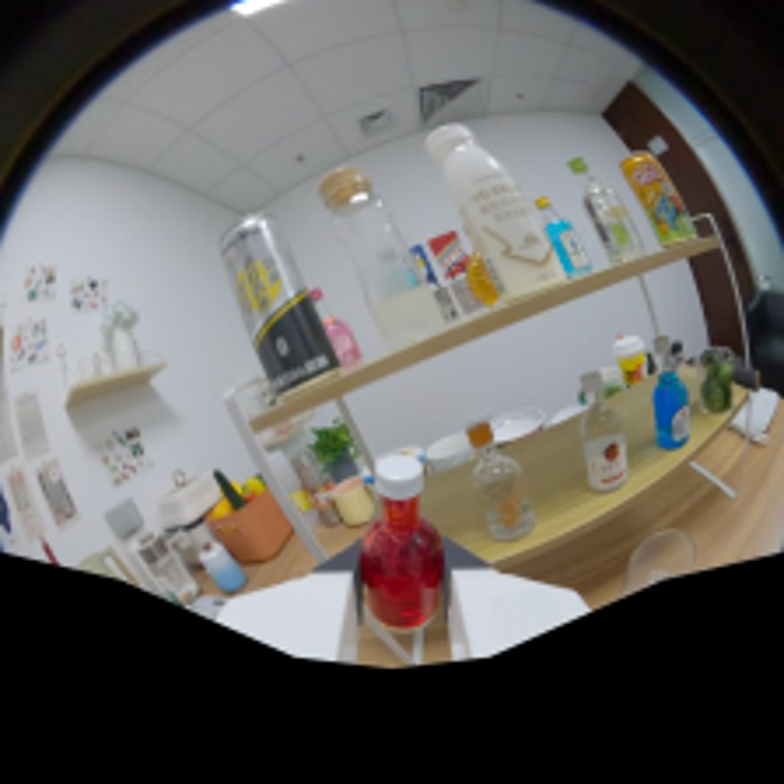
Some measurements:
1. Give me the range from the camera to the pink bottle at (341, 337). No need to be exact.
roughly 0.31 meters
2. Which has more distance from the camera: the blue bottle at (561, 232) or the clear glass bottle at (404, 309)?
the blue bottle
